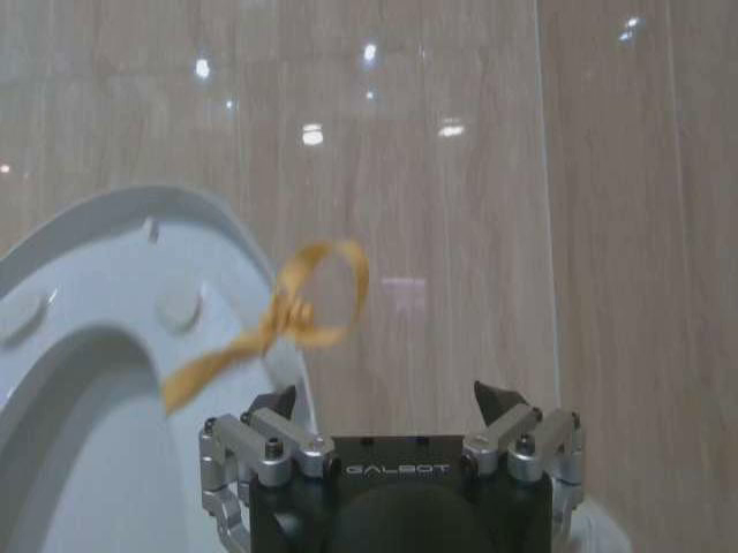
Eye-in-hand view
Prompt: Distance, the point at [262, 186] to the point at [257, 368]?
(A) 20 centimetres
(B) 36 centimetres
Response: B

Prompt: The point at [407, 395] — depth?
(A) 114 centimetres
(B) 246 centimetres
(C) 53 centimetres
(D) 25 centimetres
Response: C

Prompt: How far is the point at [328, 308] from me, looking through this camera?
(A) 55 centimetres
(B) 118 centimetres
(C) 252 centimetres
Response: A

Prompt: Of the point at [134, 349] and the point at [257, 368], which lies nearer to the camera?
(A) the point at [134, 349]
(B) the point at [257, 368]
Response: B

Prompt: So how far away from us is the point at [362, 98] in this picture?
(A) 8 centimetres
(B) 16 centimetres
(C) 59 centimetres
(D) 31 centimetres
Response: C

